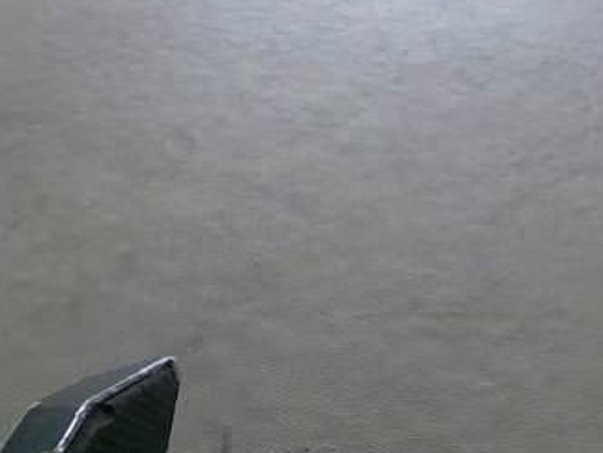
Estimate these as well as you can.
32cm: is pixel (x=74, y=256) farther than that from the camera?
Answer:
nope
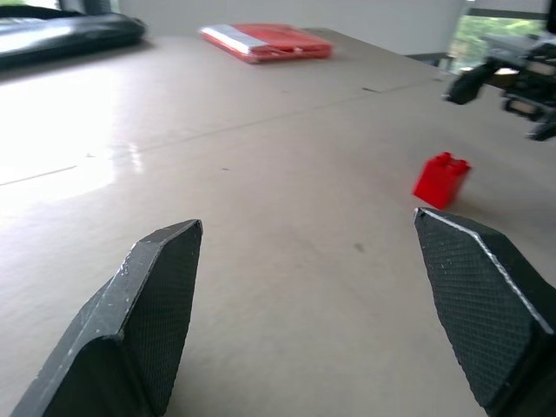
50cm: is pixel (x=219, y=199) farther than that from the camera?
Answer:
nope
